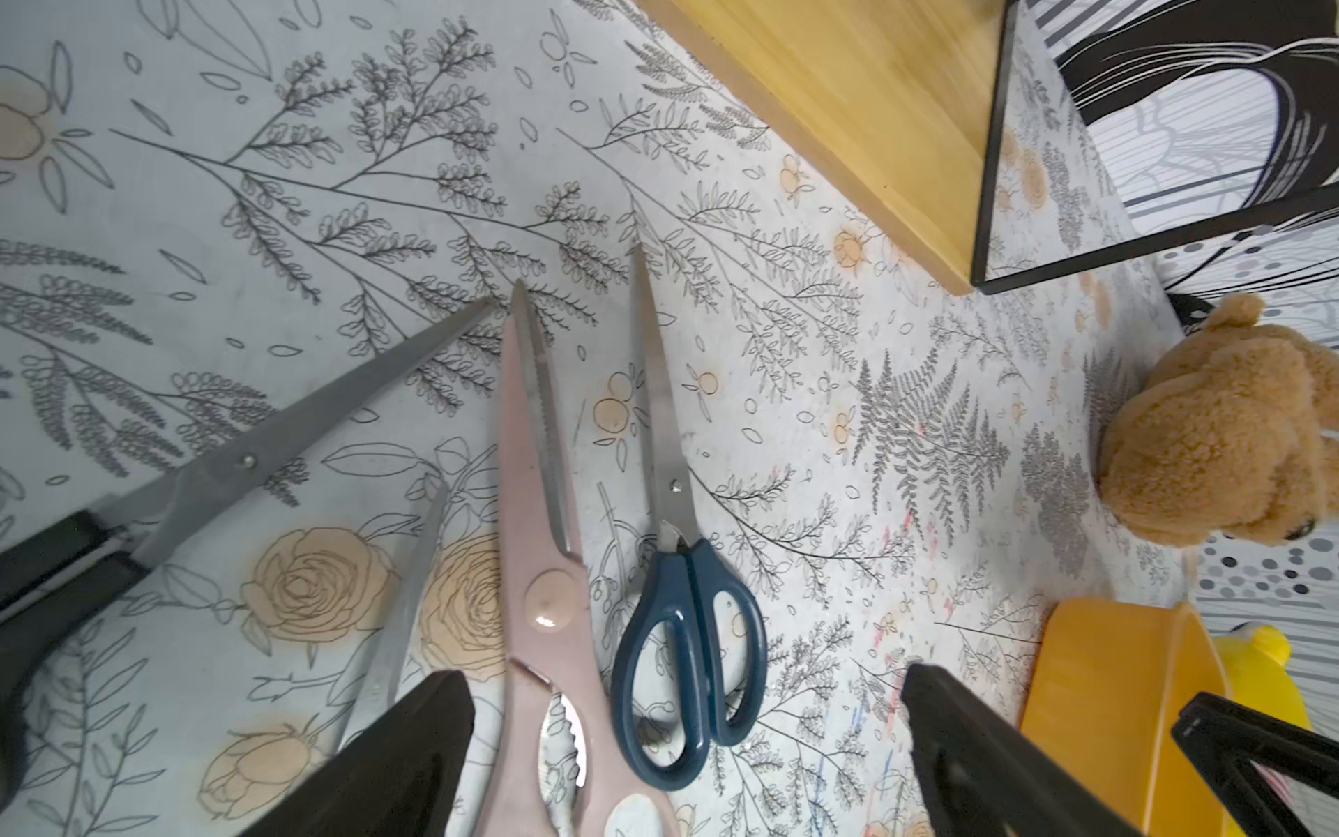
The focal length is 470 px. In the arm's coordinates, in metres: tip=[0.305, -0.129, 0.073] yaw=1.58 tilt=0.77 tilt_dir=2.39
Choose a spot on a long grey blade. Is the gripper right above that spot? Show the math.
Long grey blade: at (537, 364)
Spot straight below the gripper: (574, 610)
Error right in the image ~ -0.011 m
Error up in the image ~ 0.069 m
Image right, in the arm's axes = (cos(yaw), sin(yaw)) = (cos(1.58), sin(1.58)) = (-0.009, 1.000)
Image up, in the arm's axes = (-sin(yaw), cos(yaw)) = (-1.000, -0.009)
Move = error right * image right + error up * image up = -0.011 * (-0.009, 1.000) + 0.069 * (-1.000, -0.009) = (-0.069, -0.012) m
Goal = tip + move = (0.305, -0.129) + (-0.069, -0.012) = (0.236, -0.141) m
Distance to move = sqrt((-0.069)**2 + (-0.012)**2) = 0.070 m
Lined up (within 0.02 m)? 0.070 >= 0.02, so no
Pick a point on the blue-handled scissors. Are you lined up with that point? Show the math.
Blue-handled scissors: at (685, 579)
Spot straight below the gripper: (574, 610)
Error right in the image ~ 0.038 m
Error up in the image ~ 0.005 m
Image right, in the arm's axes = (cos(yaw), sin(yaw)) = (cos(1.58), sin(1.58)) = (-0.009, 1.000)
Image up, in the arm's axes = (-sin(yaw), cos(yaw)) = (-1.000, -0.009)
Move = error right * image right + error up * image up = 0.038 * (-0.009, 1.000) + 0.005 * (-1.000, -0.009) = (-0.005, 0.038) m
Goal = tip + move = (0.305, -0.129) + (-0.005, 0.038) = (0.300, -0.091) m
Distance to move = sqrt((-0.005)**2 + 0.038**2) = 0.038 m
Lined up (within 0.02 m)? 0.038 >= 0.02, so no
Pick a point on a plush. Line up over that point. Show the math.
Plush: at (1215, 457)
Spot straight below the gripper: (574, 610)
Error right in the image ~ 0.429 m
Error up in the image ~ 0.039 m
Image right, in the arm's axes = (cos(yaw), sin(yaw)) = (cos(1.58), sin(1.58)) = (-0.009, 1.000)
Image up, in the arm's axes = (-sin(yaw), cos(yaw)) = (-1.000, -0.009)
Move = error right * image right + error up * image up = 0.429 * (-0.009, 1.000) + 0.039 * (-1.000, -0.009) = (-0.043, 0.429) m
Goal = tip + move = (0.305, -0.129) + (-0.043, 0.429) = (0.262, 0.300) m
Distance to move = sqrt((-0.043)**2 + 0.429**2) = 0.431 m
Lined up already (within 0.02 m)? 0.431 >= 0.02, so no
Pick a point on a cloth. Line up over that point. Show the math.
Cloth: at (276, 178)
Spot straight below the gripper: (574, 610)
Error right in the image ~ -0.073 m
Error up in the image ~ 0.107 m
Image right, in the arm's axes = (cos(yaw), sin(yaw)) = (cos(1.58), sin(1.58)) = (-0.009, 1.000)
Image up, in the arm's axes = (-sin(yaw), cos(yaw)) = (-1.000, -0.009)
Move = error right * image right + error up * image up = -0.073 * (-0.009, 1.000) + 0.107 * (-1.000, -0.009) = (-0.106, -0.074) m
Goal = tip + move = (0.305, -0.129) + (-0.106, -0.074) = (0.199, -0.203) m
Distance to move = sqrt((-0.106)**2 + (-0.074)**2) = 0.129 m
Lined up already (within 0.02 m)? 0.129 >= 0.02, so no
